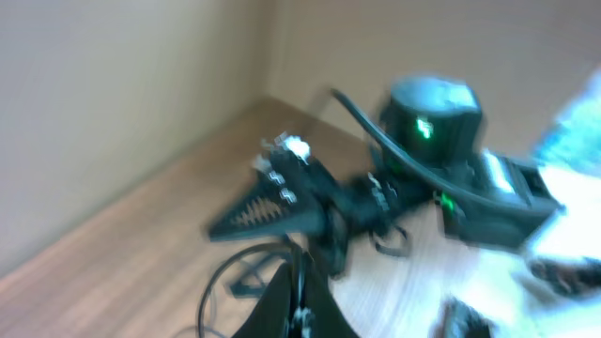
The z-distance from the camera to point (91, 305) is 52.3 cm.
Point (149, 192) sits 70.7 cm from the camera.
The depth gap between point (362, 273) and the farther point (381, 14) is 10.0 cm.
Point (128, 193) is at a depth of 69.5 cm.
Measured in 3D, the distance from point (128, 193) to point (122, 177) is 4.1 cm.
